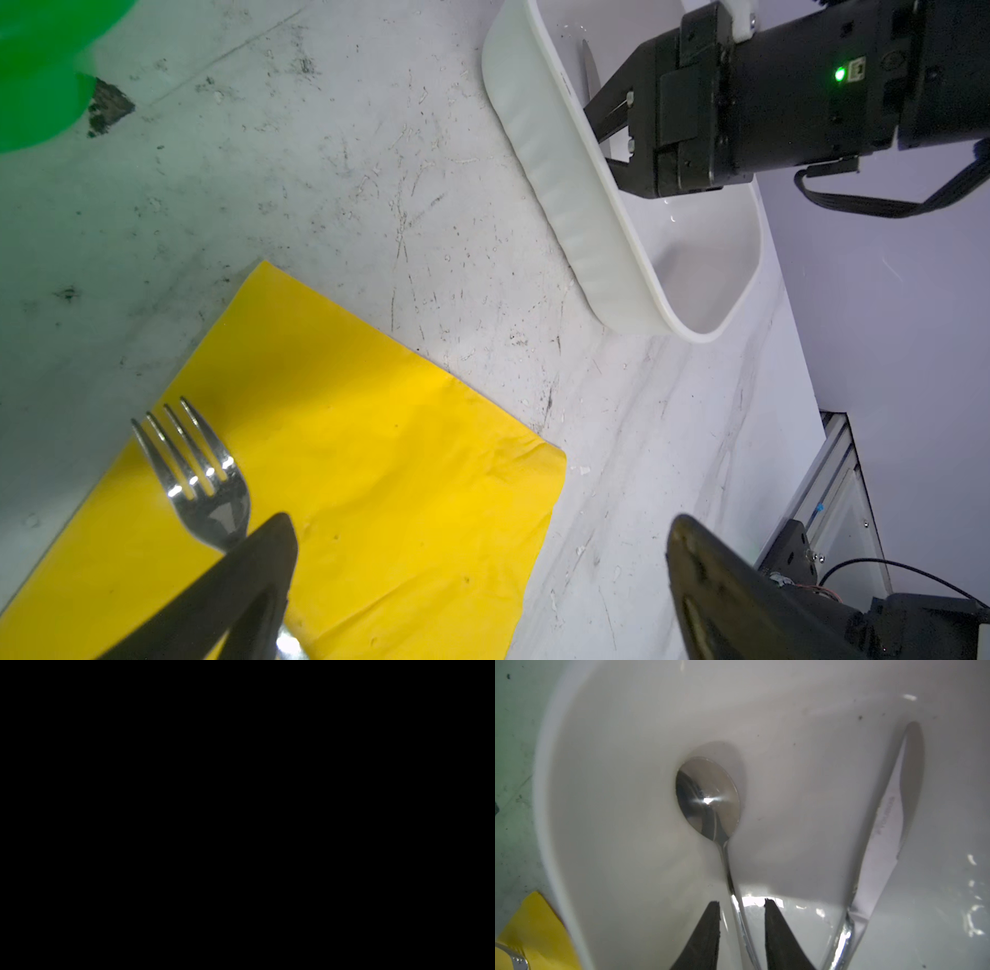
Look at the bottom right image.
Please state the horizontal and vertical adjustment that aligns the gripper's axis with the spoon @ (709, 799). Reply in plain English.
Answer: 16 mm left and 46 mm up in the end effector's frame.
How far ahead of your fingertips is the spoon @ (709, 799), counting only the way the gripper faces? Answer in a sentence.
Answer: That'd be 34 mm.
